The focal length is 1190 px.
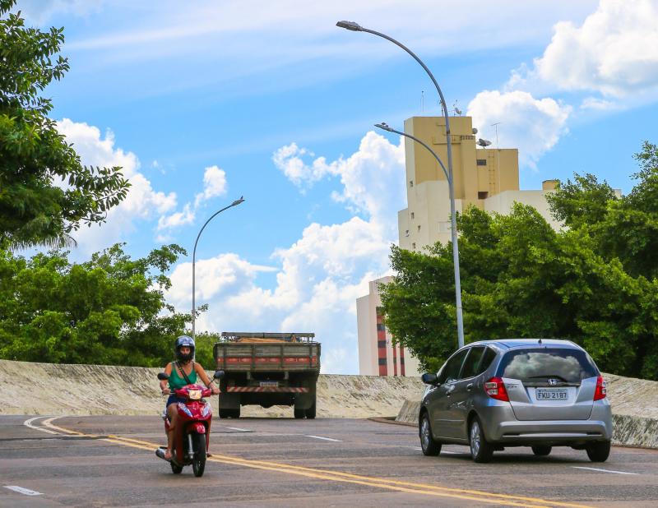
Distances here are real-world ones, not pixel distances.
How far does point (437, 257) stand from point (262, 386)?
109 ft

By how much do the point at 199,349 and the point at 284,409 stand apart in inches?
1242

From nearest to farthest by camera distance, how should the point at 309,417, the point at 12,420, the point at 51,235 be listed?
the point at 51,235
the point at 12,420
the point at 309,417

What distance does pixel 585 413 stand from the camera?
48.5 feet

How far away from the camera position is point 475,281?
6234 cm

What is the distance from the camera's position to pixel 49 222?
23.2m

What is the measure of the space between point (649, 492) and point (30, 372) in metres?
38.1

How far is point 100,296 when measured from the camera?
2714 inches

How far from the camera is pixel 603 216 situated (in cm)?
5841

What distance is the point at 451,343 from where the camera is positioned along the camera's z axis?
204 ft

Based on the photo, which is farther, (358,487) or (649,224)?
(649,224)

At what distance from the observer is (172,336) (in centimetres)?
7294

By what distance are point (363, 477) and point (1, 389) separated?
108ft

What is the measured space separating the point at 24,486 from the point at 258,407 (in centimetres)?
3451

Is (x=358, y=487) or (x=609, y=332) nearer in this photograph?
(x=358, y=487)

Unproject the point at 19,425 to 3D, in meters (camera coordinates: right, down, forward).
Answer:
(-6.85, 3.79, 26.23)

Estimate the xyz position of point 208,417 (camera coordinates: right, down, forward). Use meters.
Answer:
(-1.32, 1.80, 12.99)

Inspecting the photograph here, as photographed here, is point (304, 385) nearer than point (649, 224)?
Yes

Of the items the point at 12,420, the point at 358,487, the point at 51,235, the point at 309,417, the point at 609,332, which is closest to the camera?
the point at 358,487

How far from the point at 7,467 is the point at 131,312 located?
54.4 metres

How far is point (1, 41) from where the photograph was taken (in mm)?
23578

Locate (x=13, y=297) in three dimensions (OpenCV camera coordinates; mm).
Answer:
(-18578, 2592, 69875)

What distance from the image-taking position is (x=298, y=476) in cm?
1287
